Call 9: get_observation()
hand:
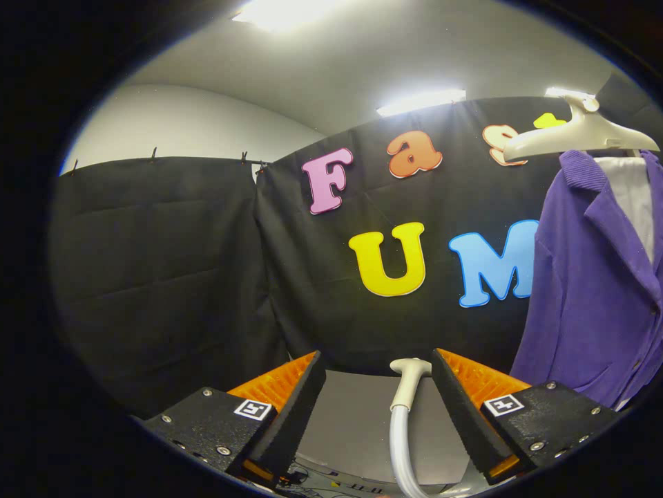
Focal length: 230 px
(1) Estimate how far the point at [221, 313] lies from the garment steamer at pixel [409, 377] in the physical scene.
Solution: Measured point to point, the garment steamer at pixel [409, 377] and the point at [221, 313] are 85.8 centimeters apart.
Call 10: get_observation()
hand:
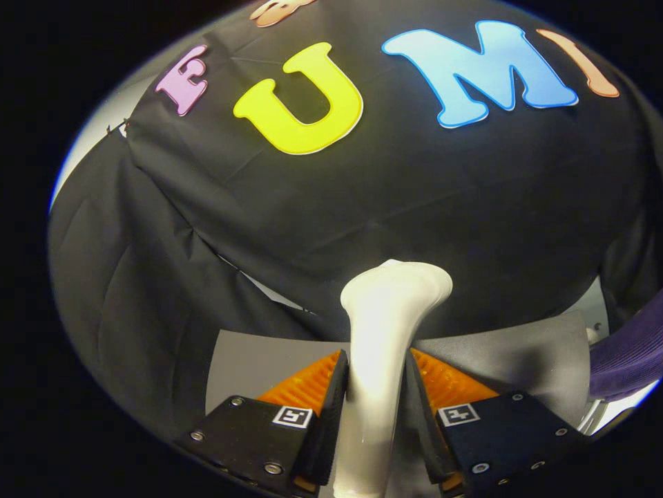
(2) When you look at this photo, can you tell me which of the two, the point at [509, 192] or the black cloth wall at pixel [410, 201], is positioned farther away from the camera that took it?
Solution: Of the two, the point at [509, 192] and the black cloth wall at pixel [410, 201], the farther is the black cloth wall at pixel [410, 201].
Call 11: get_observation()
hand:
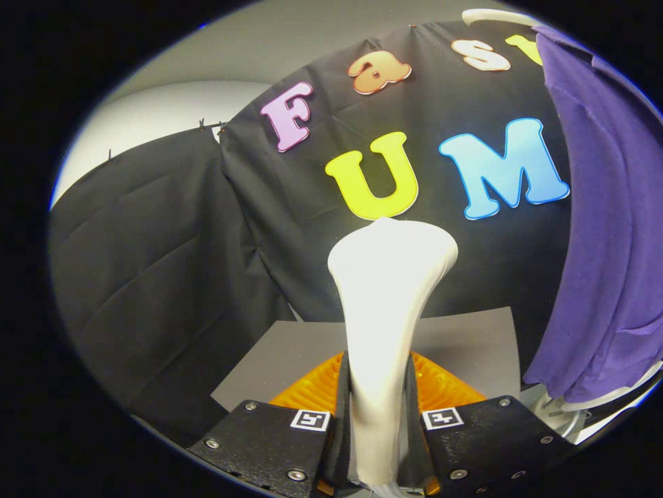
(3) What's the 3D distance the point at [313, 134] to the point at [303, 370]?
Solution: The point at [313, 134] and the point at [303, 370] sit about 84.7 centimeters from each other.
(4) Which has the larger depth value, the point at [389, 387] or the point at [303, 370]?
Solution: Seen from the camera, of the point at [389, 387] and the point at [303, 370] the further one is the point at [303, 370].
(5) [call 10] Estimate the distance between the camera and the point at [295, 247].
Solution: The scene depth at the point at [295, 247] is 75.8 centimeters.
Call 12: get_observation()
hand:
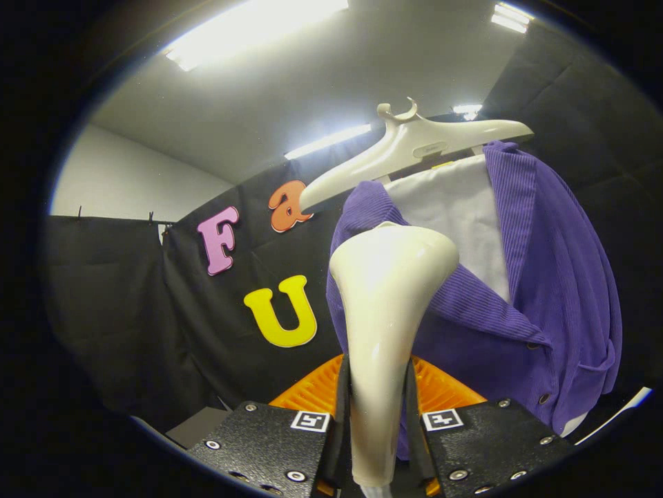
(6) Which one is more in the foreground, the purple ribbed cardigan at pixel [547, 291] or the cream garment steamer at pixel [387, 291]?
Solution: Out of the purple ribbed cardigan at pixel [547, 291] and the cream garment steamer at pixel [387, 291], closest to the camera is the cream garment steamer.
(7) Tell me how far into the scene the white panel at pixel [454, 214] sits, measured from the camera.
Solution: From the viewpoint of this photo, the white panel at pixel [454, 214] is 22.3 centimeters away.
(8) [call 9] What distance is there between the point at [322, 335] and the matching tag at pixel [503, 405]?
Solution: In the real scene, the point at [322, 335] and the matching tag at pixel [503, 405] are separated by 103.1 centimeters, point to point.
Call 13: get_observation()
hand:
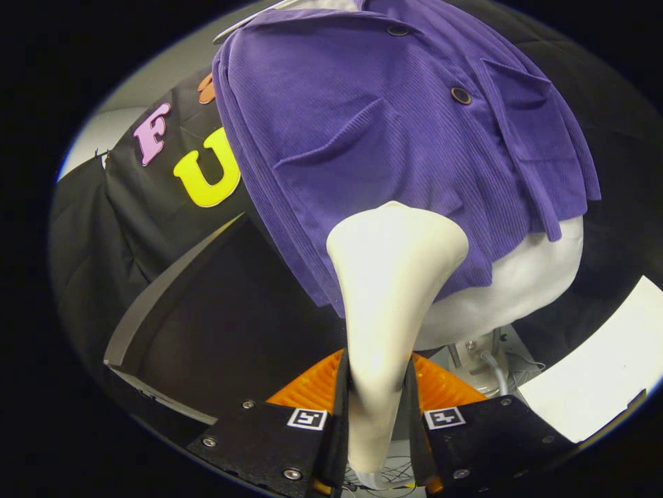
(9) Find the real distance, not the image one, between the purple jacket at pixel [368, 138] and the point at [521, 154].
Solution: The Euclidean distance from the purple jacket at pixel [368, 138] to the point at [521, 154] measures 15.6 centimeters.
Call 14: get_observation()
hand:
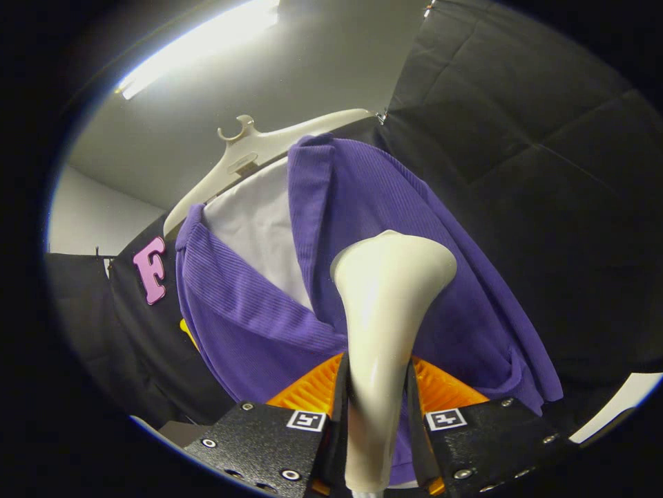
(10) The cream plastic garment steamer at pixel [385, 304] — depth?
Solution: The z-distance from the camera to the cream plastic garment steamer at pixel [385, 304] is 12.2 centimeters.
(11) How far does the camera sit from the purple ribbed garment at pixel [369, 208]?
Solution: From the look of it, the purple ribbed garment at pixel [369, 208] is 19.6 centimeters from the camera.
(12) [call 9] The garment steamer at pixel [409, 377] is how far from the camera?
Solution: Measured from the camera, the garment steamer at pixel [409, 377] is 34.8 centimeters away.
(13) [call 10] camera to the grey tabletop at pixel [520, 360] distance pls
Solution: The depth of the grey tabletop at pixel [520, 360] is 9.9 centimeters.
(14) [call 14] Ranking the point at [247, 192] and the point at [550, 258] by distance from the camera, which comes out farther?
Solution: Seen from the camera, of the point at [247, 192] and the point at [550, 258] the further one is the point at [550, 258].
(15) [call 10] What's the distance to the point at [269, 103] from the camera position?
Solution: Along the camera's viewing axis, the point at [269, 103] is 43.9 centimeters out.
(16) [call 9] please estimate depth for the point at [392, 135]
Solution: The distance between the camera and the point at [392, 135] comes out to 85.7 centimeters.
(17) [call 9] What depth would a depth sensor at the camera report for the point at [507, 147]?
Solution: Looking through the camera, the point at [507, 147] is about 21.6 centimeters away.
